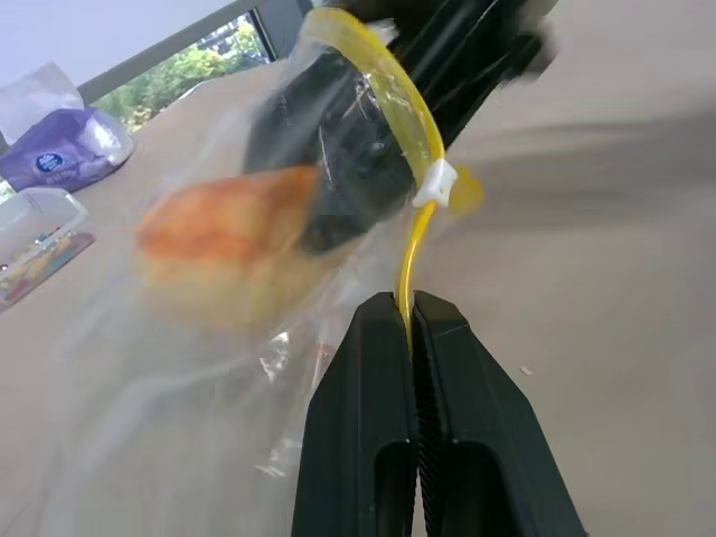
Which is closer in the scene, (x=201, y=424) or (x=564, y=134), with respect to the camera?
(x=201, y=424)

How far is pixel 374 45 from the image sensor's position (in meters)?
0.103

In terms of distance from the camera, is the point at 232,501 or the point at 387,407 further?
the point at 232,501

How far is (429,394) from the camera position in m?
0.069

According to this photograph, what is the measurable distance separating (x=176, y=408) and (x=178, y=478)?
0.090 feet

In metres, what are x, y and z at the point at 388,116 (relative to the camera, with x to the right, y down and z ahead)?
(0.007, -0.038, 0.108)

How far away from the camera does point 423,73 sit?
0.369ft

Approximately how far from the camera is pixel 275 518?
13.4 centimetres

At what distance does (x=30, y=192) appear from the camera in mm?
368

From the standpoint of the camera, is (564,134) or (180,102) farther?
(180,102)

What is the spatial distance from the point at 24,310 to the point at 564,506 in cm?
35.3

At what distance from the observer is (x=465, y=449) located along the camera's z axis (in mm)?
60

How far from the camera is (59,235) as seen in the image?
0.337 metres

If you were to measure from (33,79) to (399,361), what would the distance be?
0.564m

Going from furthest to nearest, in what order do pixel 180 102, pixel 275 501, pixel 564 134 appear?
pixel 180 102 > pixel 564 134 > pixel 275 501

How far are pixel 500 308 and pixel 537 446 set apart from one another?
0.108m

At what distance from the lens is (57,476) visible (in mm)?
168

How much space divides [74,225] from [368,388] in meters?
0.359

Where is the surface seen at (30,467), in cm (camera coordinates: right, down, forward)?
(-13.3, 7.9, 17.7)

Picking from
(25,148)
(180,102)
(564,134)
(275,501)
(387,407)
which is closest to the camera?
(387,407)

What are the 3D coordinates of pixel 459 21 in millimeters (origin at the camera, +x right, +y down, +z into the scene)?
(25, -64, 111)

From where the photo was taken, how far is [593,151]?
0.712 feet

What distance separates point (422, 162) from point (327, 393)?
0.196 feet
